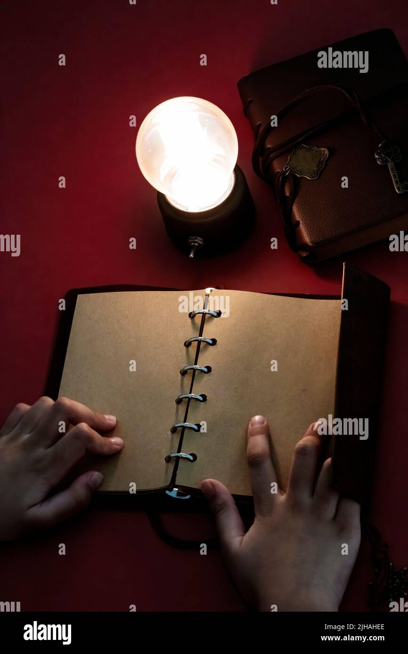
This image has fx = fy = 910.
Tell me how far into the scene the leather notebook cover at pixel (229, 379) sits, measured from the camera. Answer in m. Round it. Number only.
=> 0.73
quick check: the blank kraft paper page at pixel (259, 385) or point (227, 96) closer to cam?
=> blank kraft paper page at pixel (259, 385)
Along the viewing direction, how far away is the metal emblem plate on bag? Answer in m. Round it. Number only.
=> 0.78
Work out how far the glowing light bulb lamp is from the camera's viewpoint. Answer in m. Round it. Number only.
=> 0.77
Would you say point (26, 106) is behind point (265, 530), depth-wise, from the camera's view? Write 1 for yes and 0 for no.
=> 1
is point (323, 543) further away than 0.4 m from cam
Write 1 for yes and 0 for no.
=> 1
